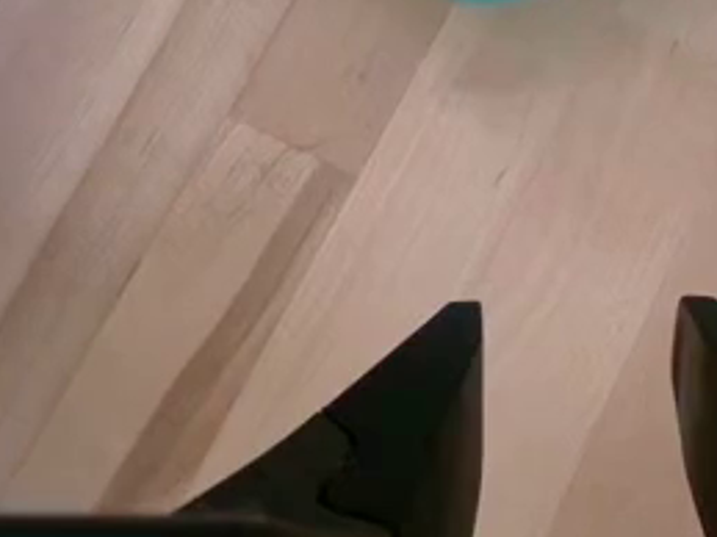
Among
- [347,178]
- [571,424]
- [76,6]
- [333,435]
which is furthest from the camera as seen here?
[76,6]

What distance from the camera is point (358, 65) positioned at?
0.282 m

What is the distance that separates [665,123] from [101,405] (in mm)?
187

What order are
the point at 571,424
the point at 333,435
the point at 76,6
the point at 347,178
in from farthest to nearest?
the point at 76,6 → the point at 347,178 → the point at 571,424 → the point at 333,435

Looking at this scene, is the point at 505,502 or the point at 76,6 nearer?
the point at 505,502

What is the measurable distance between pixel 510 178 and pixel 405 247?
38mm

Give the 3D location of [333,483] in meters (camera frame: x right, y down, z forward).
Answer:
(-0.001, 0.015, 0.064)

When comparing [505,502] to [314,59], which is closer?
[505,502]

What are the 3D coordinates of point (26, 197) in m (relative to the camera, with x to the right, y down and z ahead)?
(-0.103, -0.023, 0.296)

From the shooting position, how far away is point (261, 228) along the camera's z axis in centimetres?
27.8

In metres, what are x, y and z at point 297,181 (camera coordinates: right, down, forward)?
(-0.018, -0.027, 0.279)

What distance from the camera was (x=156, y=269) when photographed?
28.3cm

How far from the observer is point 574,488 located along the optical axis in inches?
9.70

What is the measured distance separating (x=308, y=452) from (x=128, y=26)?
25.9 cm

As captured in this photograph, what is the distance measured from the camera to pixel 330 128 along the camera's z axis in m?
0.280

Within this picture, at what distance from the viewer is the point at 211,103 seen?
28.9 cm

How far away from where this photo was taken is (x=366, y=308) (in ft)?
0.876

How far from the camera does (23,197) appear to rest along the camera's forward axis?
296 millimetres

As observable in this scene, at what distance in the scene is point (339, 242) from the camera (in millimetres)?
273

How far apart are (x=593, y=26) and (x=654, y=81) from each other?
2.6cm

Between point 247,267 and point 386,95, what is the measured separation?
0.221ft

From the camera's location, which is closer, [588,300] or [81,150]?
[588,300]

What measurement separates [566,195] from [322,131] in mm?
78
